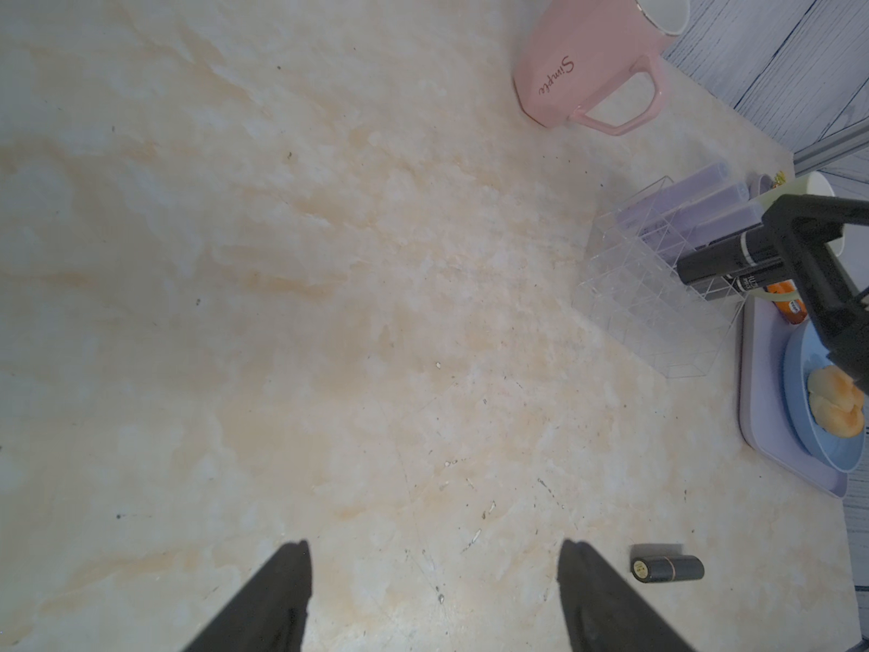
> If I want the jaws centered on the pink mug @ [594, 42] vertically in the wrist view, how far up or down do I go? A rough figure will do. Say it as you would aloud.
up by fifteen centimetres
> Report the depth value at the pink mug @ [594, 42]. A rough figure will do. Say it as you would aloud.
twenty-six centimetres
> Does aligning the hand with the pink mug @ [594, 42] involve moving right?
yes
